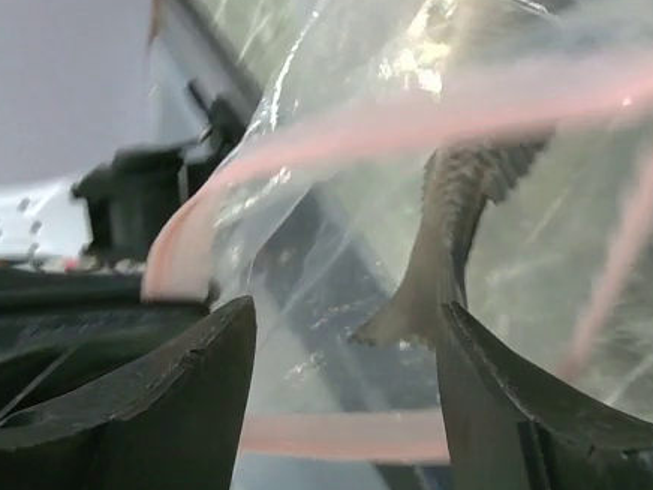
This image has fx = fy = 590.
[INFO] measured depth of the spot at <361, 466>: 49 cm
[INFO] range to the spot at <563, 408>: 8 cm
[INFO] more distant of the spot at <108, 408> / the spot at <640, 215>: the spot at <640, 215>
